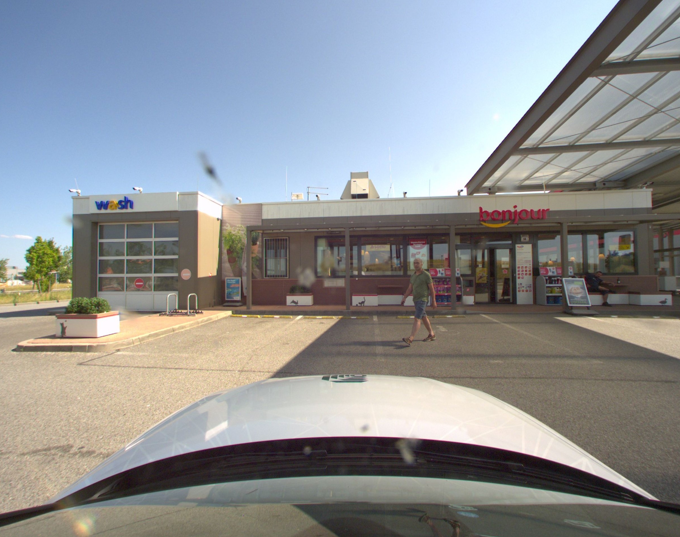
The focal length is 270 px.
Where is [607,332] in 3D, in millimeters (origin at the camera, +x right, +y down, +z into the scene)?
(6150, 1451, 6266)

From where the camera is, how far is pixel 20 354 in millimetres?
5124

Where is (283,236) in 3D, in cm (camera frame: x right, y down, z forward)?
(-241, -133, 1167)

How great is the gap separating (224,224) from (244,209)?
1116 millimetres

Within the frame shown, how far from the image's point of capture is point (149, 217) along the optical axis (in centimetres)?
1042

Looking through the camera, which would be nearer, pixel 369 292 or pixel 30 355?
pixel 30 355

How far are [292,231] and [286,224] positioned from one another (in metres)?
0.41

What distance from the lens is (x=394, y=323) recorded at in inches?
311

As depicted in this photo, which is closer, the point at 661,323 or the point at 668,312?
the point at 661,323

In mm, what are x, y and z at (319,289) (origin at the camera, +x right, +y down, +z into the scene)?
(-874, 869, 11473)

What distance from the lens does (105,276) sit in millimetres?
10786

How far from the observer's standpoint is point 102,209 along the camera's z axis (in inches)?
415

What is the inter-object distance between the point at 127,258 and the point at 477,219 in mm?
13209

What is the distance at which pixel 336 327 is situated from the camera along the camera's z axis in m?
7.48

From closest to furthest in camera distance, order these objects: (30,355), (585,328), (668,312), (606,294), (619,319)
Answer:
(30,355)
(585,328)
(619,319)
(668,312)
(606,294)

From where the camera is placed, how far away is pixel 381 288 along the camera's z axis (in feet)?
36.7

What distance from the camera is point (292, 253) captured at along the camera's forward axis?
38.3 ft

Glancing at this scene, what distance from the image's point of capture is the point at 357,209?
37.7 ft

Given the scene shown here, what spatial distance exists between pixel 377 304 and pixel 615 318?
7136mm

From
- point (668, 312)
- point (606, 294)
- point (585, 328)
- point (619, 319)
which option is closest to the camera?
point (585, 328)

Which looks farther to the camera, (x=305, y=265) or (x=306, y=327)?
(x=305, y=265)

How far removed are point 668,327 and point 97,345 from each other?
1297 centimetres

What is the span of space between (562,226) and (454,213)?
3.52 metres
